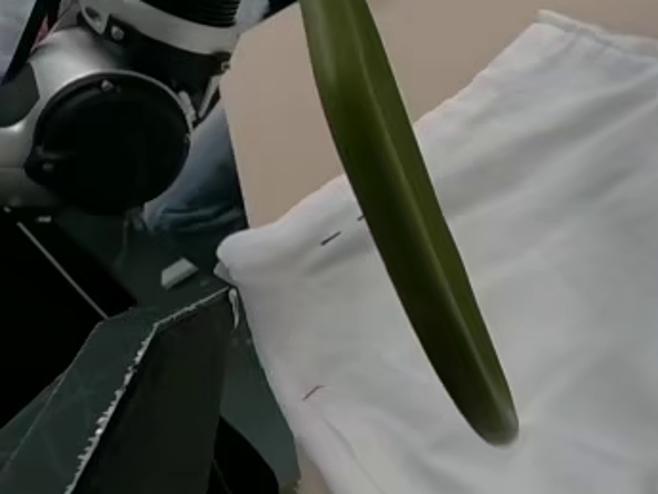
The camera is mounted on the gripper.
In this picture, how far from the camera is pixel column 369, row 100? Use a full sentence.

The image puts pixel column 369, row 100 at a depth of 8.2 centimeters.

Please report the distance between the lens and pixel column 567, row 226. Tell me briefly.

Pixel column 567, row 226 sits 32.7 centimeters from the camera.

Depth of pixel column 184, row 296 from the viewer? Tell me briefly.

The scene depth at pixel column 184, row 296 is 8.9 centimeters.

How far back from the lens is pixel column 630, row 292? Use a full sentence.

Relative to the camera, pixel column 630, row 292 sits at a depth of 28.2 centimeters.

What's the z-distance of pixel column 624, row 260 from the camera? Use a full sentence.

The camera's distance to pixel column 624, row 260 comes out to 29.4 centimeters.

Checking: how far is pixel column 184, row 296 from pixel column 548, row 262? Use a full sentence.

Between pixel column 184, row 296 and pixel column 548, row 262, the distance is 25.6 centimeters.

